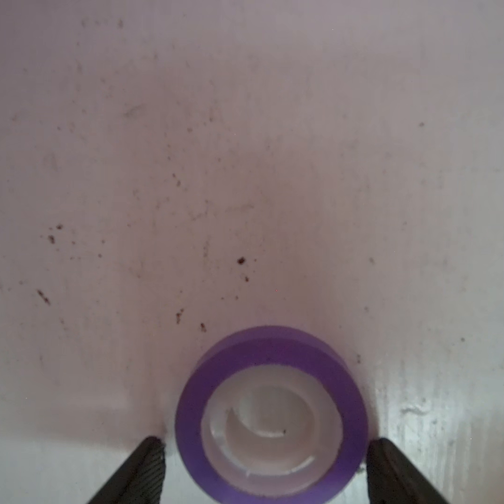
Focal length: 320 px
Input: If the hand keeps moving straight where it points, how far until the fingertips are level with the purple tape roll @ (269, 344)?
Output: approximately 0.8 cm
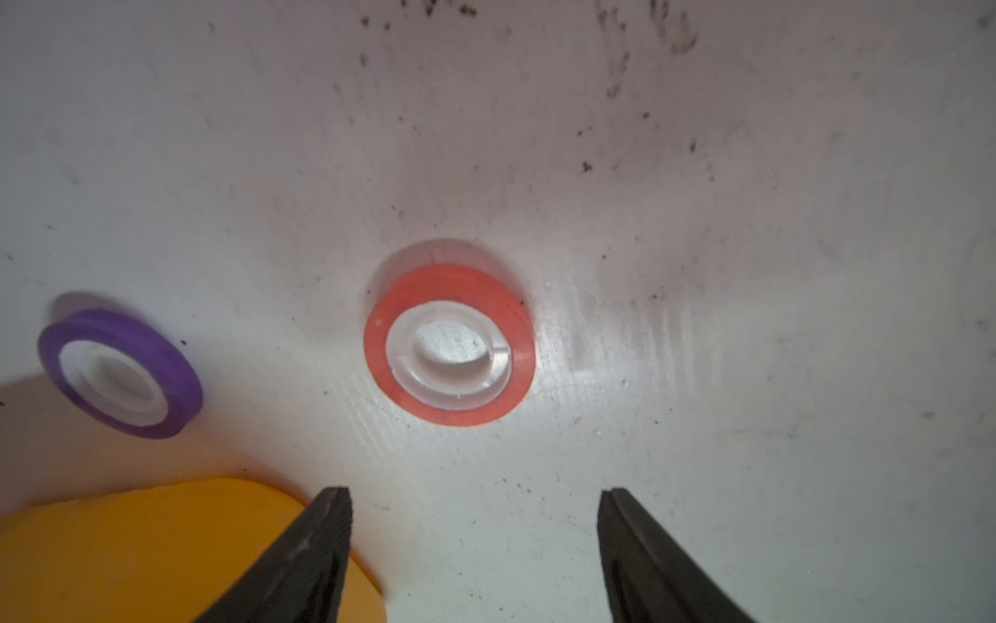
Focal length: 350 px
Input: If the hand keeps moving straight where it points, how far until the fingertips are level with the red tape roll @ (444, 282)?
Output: approximately 3.3 cm
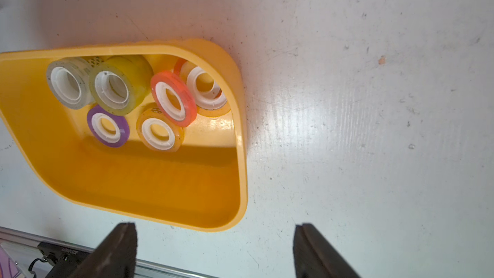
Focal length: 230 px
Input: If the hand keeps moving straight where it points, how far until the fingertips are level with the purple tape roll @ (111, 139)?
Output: approximately 17.9 cm
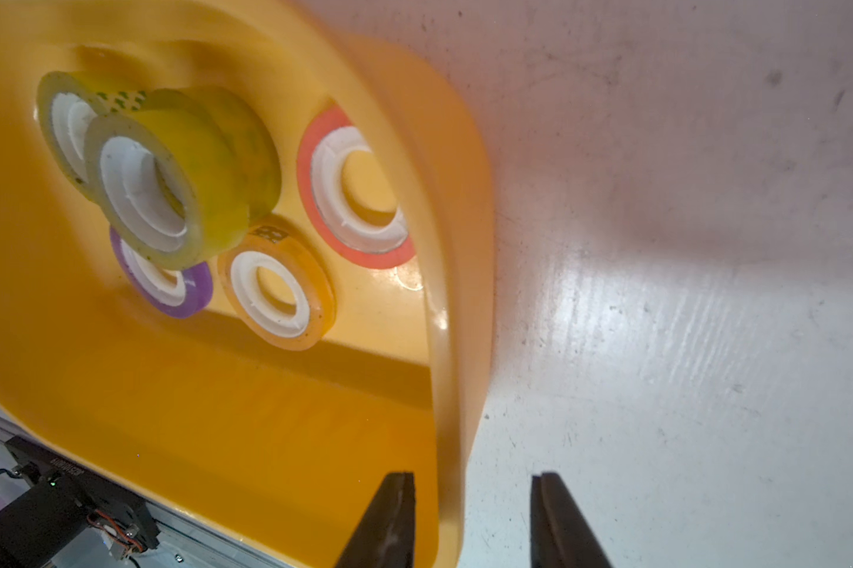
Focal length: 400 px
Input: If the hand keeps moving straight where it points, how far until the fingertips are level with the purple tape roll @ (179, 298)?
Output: approximately 10.6 cm
